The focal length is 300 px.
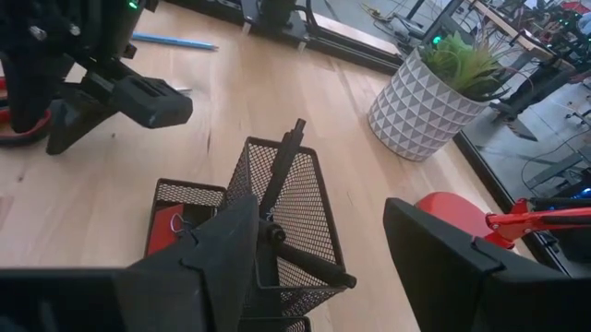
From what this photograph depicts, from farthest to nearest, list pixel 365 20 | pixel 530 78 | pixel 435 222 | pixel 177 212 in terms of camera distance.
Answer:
pixel 365 20, pixel 530 78, pixel 177 212, pixel 435 222

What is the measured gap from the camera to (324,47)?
58.0 centimetres

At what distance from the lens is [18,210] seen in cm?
20.4

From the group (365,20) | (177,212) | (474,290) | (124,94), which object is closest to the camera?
(474,290)

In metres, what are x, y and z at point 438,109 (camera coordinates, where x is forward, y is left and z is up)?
(0.401, -0.192, 0.075)

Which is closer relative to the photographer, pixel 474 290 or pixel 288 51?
pixel 474 290

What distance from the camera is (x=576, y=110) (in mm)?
3447

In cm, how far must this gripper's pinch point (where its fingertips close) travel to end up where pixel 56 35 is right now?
19.0

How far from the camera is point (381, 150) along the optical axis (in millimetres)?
455

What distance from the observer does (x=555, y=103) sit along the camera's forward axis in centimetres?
359.9

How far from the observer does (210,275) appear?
0.061 meters

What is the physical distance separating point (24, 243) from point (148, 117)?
0.115 metres

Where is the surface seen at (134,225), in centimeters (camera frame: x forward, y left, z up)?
(23.1, 12.6, -4.8)

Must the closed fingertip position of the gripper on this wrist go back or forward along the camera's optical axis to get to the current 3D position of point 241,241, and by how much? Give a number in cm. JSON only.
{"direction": "back", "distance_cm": 2.8}

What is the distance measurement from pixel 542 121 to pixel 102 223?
4668mm

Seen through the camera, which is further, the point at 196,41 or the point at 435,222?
the point at 196,41

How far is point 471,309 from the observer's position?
0.203ft

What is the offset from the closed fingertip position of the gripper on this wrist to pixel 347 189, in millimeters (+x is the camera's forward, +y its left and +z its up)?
(258, -53, -12)

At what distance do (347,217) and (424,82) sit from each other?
0.214 m

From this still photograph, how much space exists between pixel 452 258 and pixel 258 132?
31.2 cm

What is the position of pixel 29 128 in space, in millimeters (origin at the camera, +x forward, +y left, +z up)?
(231, 209, 28)

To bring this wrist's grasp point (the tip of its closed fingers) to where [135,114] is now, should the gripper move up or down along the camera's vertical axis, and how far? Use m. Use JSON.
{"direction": "up", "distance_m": 0.052}

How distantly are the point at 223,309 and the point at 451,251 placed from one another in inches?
2.14

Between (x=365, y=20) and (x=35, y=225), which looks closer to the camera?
(x=35, y=225)

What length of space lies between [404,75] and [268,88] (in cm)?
19.7

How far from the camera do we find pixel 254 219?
9.4 cm

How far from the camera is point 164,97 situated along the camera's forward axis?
0.686 ft
